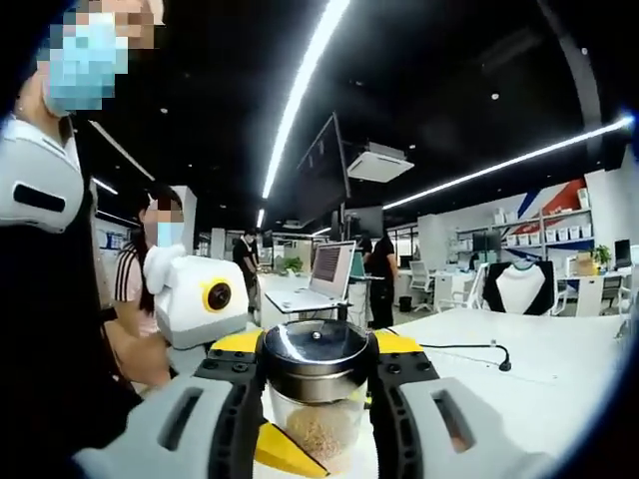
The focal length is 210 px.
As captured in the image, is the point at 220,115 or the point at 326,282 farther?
the point at 220,115

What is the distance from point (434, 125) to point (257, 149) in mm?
2821

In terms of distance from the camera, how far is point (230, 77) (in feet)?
5.403

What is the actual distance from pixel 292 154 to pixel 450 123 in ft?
8.750

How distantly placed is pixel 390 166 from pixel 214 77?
2.822m

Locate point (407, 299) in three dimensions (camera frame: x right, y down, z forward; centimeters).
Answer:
(173.0, 115.3, 360.3)

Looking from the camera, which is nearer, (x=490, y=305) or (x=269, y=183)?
(x=490, y=305)

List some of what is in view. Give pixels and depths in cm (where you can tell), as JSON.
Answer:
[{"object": "open laptop", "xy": [321, 275], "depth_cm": 99.7}, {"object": "bench", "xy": [519, 359]}]

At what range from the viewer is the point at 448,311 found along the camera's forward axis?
921 mm

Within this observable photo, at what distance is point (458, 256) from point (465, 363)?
543.3 centimetres

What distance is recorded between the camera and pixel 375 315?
2192 mm

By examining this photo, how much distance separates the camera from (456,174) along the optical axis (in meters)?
3.506

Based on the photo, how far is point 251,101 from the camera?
2096mm

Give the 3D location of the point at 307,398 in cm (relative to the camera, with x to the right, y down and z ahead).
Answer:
(-0.4, 7.5, 7.8)

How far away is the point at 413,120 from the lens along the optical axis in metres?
2.333

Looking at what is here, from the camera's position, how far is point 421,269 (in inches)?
136.02

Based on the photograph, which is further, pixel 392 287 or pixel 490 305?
pixel 392 287

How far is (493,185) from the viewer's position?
3694 mm
